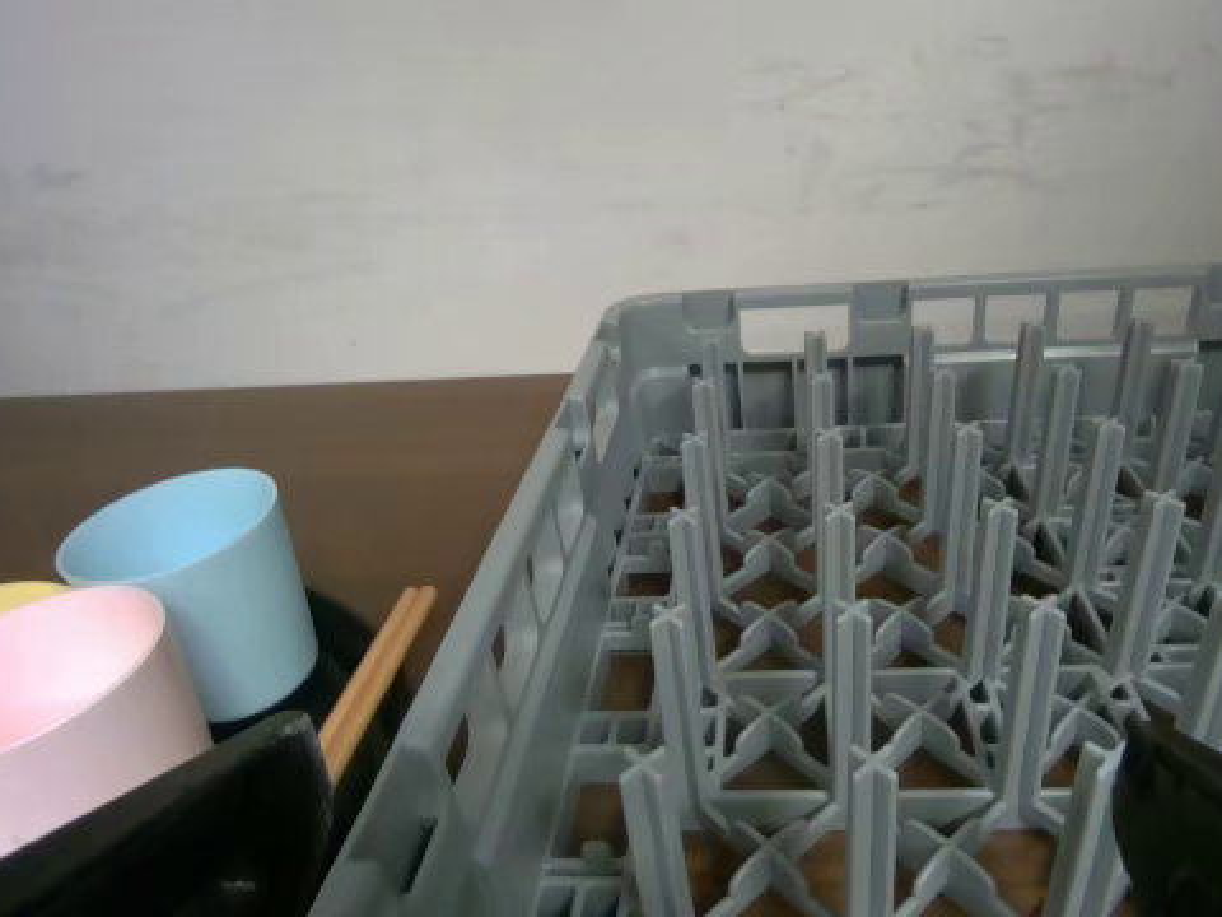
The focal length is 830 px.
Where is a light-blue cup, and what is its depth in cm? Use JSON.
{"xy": [240, 645], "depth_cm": 32.2}
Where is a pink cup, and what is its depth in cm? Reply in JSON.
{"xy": [24, 711], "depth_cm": 27.6}
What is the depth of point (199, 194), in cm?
60.7
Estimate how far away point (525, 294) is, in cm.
62.6
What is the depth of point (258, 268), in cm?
63.1
